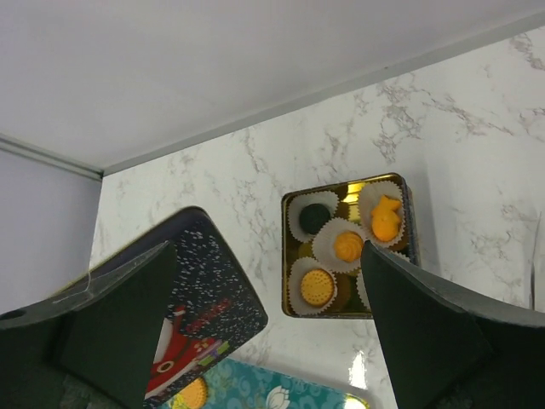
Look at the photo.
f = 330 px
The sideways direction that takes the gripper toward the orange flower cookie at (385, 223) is right.
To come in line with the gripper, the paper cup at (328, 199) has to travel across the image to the left.
